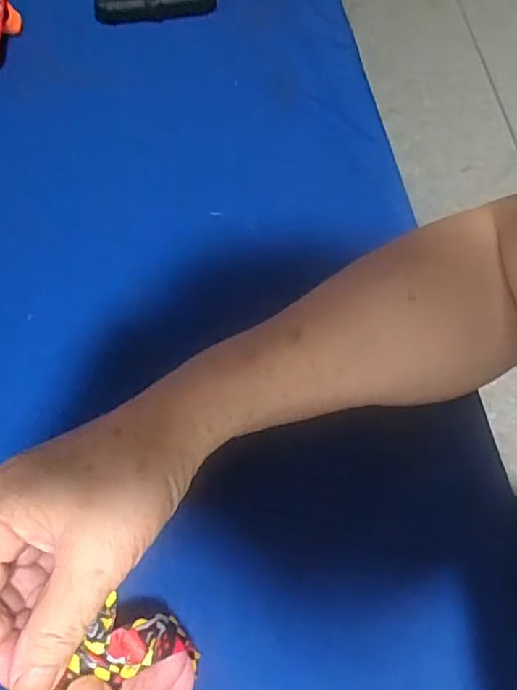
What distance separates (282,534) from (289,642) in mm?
55

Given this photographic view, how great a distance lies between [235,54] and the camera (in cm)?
48.8

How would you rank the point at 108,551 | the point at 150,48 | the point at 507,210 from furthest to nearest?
the point at 150,48 → the point at 507,210 → the point at 108,551

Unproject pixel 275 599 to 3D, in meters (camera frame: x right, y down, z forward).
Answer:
(0.010, 0.138, 0.301)

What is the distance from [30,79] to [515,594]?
21.37 inches

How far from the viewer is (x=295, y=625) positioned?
0.30 m

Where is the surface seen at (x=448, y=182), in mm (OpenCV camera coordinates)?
(480, -409, 1401)

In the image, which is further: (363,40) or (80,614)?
(363,40)

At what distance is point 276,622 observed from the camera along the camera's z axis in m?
0.30

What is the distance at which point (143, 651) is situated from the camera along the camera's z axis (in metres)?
0.25

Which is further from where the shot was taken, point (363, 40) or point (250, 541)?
point (363, 40)

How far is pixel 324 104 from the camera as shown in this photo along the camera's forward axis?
475 millimetres

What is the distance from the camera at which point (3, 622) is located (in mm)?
239

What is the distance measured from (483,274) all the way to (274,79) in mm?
282

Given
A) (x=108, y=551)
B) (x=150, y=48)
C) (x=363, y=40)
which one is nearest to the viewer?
(x=108, y=551)

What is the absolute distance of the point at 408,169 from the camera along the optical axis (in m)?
1.40

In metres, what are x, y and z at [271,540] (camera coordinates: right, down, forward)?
(0.008, 0.110, 0.315)

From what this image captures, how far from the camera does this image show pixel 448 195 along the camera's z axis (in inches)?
55.46

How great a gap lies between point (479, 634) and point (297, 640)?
9.5 cm

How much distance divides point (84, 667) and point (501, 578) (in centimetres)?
21.7

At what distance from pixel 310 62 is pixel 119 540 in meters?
0.43

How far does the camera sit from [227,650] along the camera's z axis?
291mm
